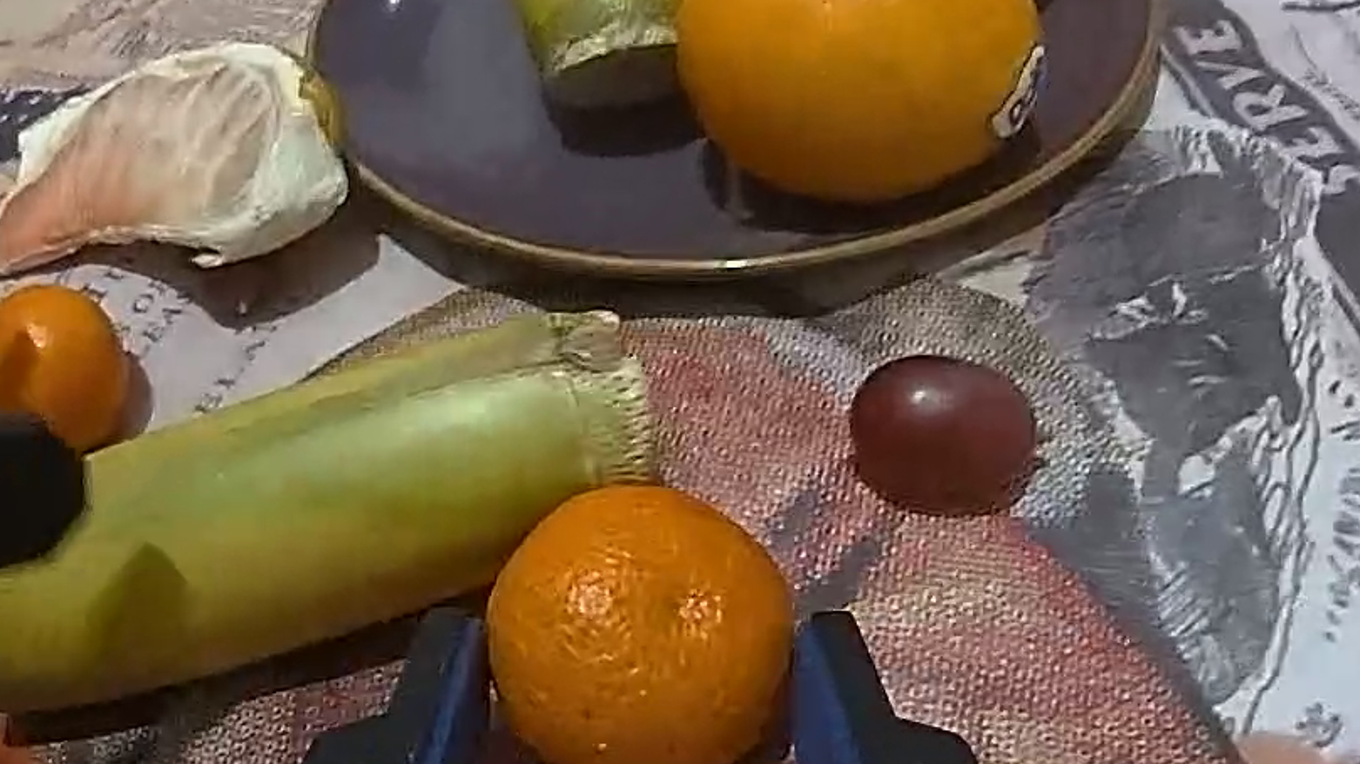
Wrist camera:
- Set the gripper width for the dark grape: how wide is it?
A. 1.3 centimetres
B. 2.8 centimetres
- B.
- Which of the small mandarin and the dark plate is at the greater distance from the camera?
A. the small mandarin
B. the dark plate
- B.
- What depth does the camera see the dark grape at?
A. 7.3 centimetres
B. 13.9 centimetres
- B.
